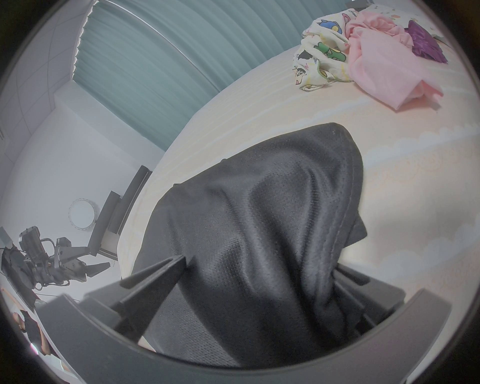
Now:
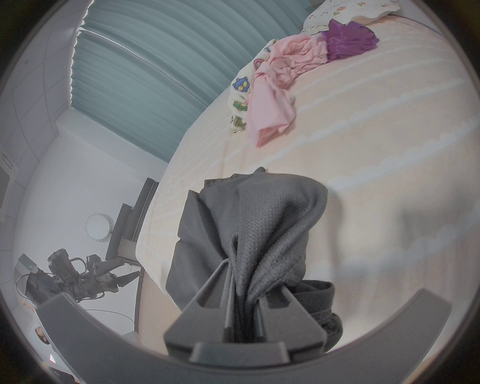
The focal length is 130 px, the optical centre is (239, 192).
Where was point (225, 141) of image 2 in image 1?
[285, 101]
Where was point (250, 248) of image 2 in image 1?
moved
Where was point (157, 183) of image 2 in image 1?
[150, 172]
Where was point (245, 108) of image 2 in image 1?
[339, 55]
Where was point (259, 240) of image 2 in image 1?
moved
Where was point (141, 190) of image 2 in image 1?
[133, 178]
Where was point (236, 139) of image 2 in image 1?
[318, 96]
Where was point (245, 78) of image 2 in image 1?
[335, 23]
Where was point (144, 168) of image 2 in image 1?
[139, 154]
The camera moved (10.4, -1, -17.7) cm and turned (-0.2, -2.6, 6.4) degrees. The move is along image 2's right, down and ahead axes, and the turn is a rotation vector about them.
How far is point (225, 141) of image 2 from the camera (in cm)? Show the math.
Match in image 1: (285, 101)
Lens distortion: too large to triangulate
Estimated depth: about 35.2 cm
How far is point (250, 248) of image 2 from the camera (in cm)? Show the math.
Match in image 1: it moved, so can't triangulate
Estimated depth: about 7.3 cm
